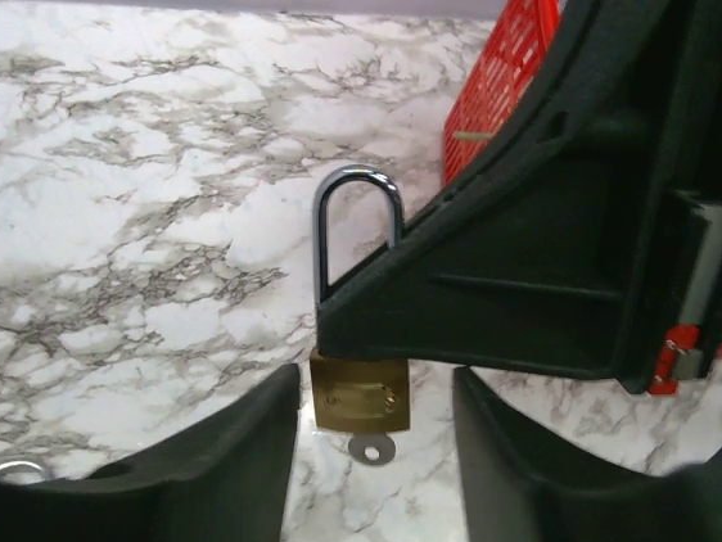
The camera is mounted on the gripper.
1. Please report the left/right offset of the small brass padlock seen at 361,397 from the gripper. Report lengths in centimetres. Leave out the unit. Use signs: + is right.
-0.5
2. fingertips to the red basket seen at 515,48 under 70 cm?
yes
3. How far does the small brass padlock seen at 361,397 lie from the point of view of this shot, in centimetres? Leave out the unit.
15.2
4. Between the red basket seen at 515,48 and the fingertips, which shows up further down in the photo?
the fingertips
